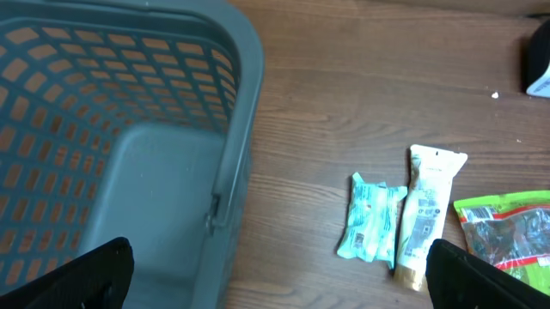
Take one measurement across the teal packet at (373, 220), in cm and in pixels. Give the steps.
Physical size ~ 11.5 cm
Opposite edges: (365, 260), (381, 183)
Size in the image = sqrt((381 - 365)**2 + (260 - 183)**2) = 79 px
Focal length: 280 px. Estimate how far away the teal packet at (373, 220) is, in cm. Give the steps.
Depth = focal length * physical size / size in the image = 280 * 11.5 / 79 = 40.8 cm
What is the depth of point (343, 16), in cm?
53.6
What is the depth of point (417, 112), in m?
0.48
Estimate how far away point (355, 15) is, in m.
0.54
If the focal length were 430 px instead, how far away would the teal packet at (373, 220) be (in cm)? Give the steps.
Depth = focal length * physical size / size in the image = 430 * 11.5 / 79 = 62.6 cm
